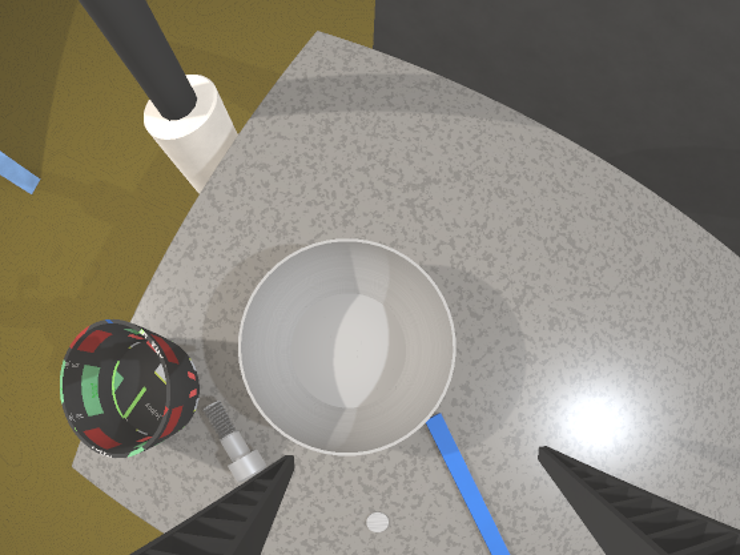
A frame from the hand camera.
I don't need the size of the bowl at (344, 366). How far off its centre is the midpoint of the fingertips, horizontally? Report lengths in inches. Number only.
2
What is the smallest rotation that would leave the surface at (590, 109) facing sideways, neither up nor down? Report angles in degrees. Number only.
0
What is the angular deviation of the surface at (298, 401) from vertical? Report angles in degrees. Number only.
36
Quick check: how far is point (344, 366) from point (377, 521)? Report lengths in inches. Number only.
6
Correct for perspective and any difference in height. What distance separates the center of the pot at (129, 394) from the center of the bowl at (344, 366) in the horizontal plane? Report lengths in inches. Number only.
8
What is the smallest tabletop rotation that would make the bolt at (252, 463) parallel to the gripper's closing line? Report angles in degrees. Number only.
59
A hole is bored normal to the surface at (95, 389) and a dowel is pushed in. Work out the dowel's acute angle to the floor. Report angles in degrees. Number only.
6
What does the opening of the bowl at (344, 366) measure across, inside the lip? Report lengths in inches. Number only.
6
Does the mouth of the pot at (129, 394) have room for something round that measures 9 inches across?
no
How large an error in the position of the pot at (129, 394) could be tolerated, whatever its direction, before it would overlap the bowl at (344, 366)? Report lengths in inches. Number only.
2
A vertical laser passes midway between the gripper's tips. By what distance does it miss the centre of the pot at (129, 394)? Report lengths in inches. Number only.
9
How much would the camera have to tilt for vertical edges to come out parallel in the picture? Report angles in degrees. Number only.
77
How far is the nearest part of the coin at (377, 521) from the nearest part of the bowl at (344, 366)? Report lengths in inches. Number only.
3
